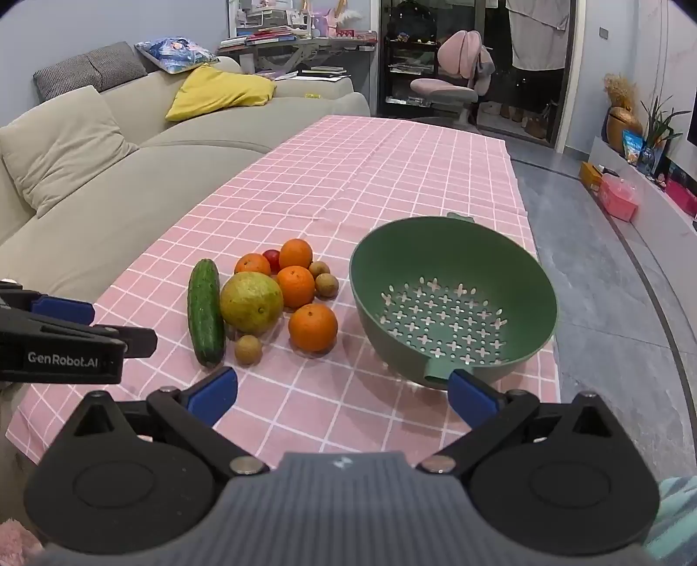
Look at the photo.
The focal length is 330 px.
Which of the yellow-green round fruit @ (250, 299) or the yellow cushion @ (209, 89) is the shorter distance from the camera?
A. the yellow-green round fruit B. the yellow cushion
A
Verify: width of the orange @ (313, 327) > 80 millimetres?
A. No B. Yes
A
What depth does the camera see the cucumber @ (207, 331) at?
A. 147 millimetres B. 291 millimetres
B
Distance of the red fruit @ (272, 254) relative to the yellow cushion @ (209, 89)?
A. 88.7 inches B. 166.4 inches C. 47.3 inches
C
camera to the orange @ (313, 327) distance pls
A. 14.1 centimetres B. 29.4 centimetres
B
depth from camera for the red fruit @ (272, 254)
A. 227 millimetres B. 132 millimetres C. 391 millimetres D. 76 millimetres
C
